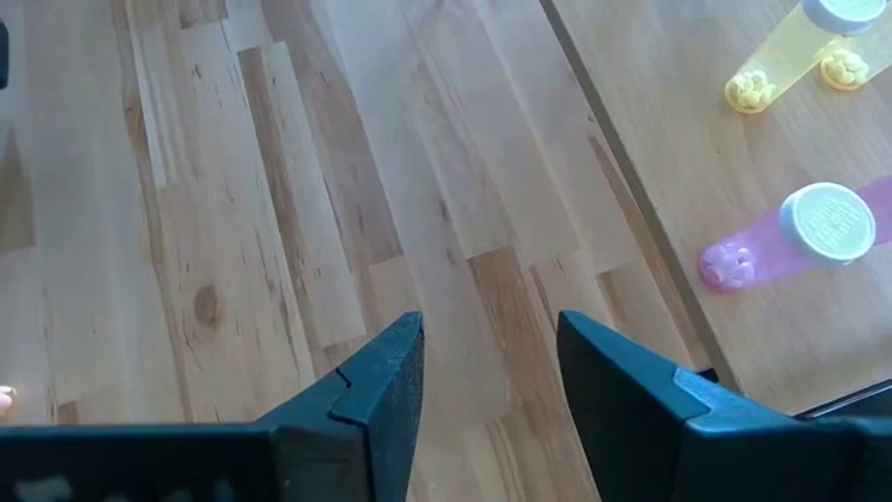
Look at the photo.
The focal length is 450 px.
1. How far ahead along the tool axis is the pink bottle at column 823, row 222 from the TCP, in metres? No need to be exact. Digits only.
0.04
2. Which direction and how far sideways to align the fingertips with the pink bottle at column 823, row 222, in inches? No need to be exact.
right: 4
